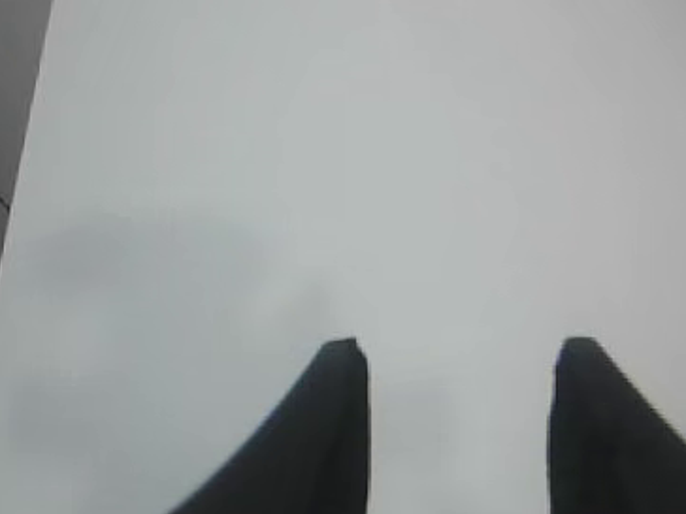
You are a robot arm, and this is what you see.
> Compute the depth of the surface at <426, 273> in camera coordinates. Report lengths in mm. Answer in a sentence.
The z-distance from the camera to the surface at <426, 273> is 369 millimetres.
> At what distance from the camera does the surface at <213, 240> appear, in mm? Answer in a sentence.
Relative to the camera, the surface at <213, 240> sits at a depth of 399 millimetres.
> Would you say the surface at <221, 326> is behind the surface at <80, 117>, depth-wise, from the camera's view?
No
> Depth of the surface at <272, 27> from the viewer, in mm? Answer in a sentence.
The distance from the camera to the surface at <272, 27> is 459 millimetres.
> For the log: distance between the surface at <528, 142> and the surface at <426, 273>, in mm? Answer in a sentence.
From the surface at <528, 142> to the surface at <426, 273> it is 77 millimetres.
